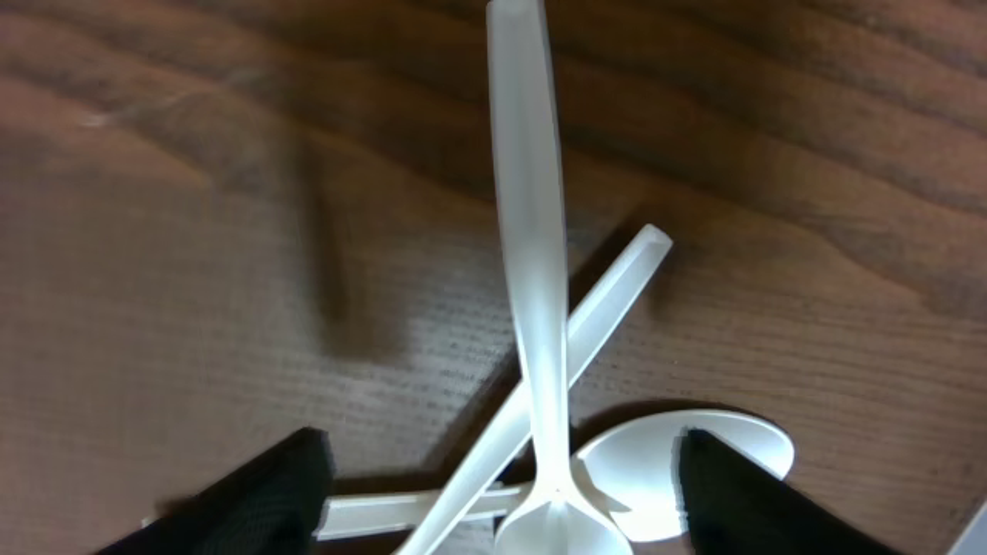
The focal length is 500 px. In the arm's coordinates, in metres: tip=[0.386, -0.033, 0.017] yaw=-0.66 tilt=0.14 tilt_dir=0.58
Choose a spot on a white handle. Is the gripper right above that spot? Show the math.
White handle: pixel (597, 315)
Going straight down, the gripper lands at: (488, 382)
Offset right in the picture ≈ 0.024 m
Offset up in the picture ≈ 0.019 m
Picture right, in the arm's axes = (cos(yaw), sin(yaw)) = (cos(-0.66), sin(-0.66)) = (0.790, -0.613)
Picture up, in the arm's axes = (-sin(yaw), cos(yaw)) = (0.613, 0.790)
Move = offset right × picture right + offset up × picture up = 0.024 × (0.790, -0.613) + 0.019 × (0.613, 0.790) = (0.031, 0.000) m
New position = tip + move = (0.386, -0.033) + (0.031, 0.000) = (0.417, -0.033) m
Distance to move = √(0.031² + 0.000²) = 0.031 m
Lined up (within 0.02 m)? 0.031 ≥ 0.02, so no
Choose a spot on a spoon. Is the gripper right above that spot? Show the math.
Spoon: pixel (622, 464)
Going straight down, the gripper lands at: (488, 382)
Offset right in the picture ≈ 0.032 m
Offset up in the picture ≈ -0.018 m
Picture right, in the arm's axes = (cos(yaw), sin(yaw)) = (cos(-0.66), sin(-0.66)) = (0.790, -0.613)
Picture up, in the arm's axes = (-sin(yaw), cos(yaw)) = (0.613, 0.790)
Move = offset right × picture right + offset up × picture up = 0.032 × (0.790, -0.613) + (-0.018) × (0.613, 0.790) = (0.014, -0.034) m
New position = tip + move = (0.386, -0.033) + (0.014, -0.034) = (0.400, -0.067) m
Distance to move = √(0.014² + (-0.034)²) = 0.037 m
Lined up (within 0.02 m)? 0.037 ≥ 0.02, so no
